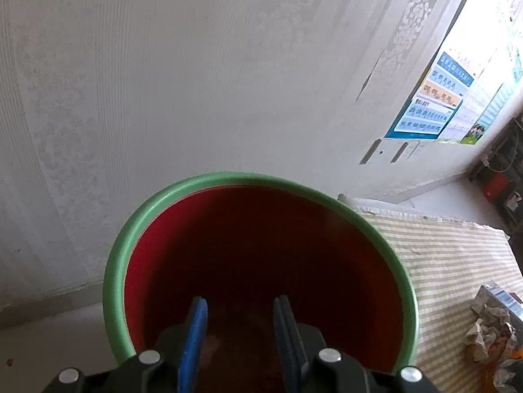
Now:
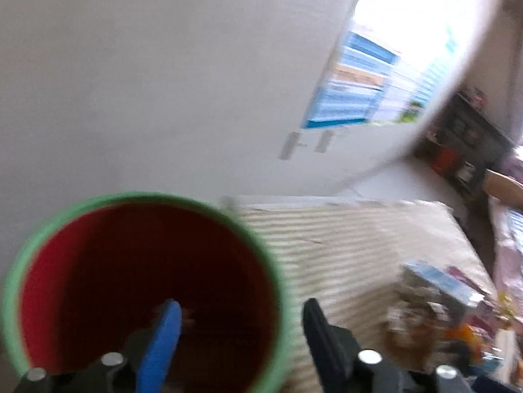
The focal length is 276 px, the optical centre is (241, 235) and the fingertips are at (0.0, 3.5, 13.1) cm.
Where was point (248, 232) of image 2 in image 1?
[376, 233]
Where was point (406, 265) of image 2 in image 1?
[484, 285]
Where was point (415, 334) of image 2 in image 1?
[489, 349]
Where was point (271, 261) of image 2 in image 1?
[399, 265]
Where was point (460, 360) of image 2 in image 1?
[519, 377]
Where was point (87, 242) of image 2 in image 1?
[199, 219]
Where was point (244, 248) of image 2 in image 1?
[369, 248]
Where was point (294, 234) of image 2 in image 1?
[398, 242]
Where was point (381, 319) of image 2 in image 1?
[463, 332]
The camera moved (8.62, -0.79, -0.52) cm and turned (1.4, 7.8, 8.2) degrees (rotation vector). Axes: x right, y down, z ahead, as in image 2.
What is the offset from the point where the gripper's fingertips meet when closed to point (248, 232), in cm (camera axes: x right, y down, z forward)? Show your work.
In image 1: (376, 233)
Lens distortion: too large to triangulate
Depth by eye ~ 25.9 cm
Right of the camera = (x - centre x) * depth / focal length = (248 - 241) * 25.9 / 276 = 0.7 cm
Down from the camera = (y - centre y) * depth / focal length = (232 - 235) * 25.9 / 276 = -0.3 cm
From the fingertips = (right, down, depth) - fingertips = (0.7, -0.3, 25.9) - (0.0, 3.5, 13.1) = (0.7, -3.8, 12.8) cm
Would the fingertips close on that exact spot? no
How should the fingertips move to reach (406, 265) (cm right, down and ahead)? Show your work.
In image 1: (484, 285)
Lens distortion: too large to triangulate
Depth by eye ~ 29.9 cm
Right of the camera ~ 20.7 cm
Down from the camera ~ 3.7 cm
From the fingertips = (right, down, depth) - fingertips = (20.7, 3.7, 29.9) - (0.0, 3.5, 13.1) = (20.7, 0.2, 16.8) cm
Would the fingertips close on that exact spot? no
